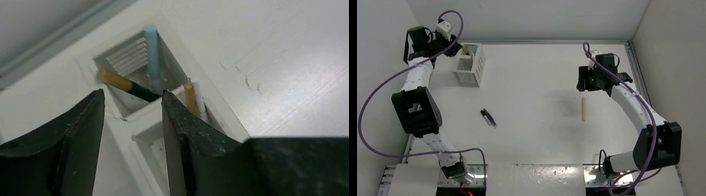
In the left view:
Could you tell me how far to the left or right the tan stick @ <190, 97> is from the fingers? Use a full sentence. Taken left-right from the claw, the tan stick @ <190, 97> is located 0.048 m right.
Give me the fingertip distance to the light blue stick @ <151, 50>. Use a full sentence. The separation between the fingertips and the light blue stick @ <151, 50> measures 0.143 m.
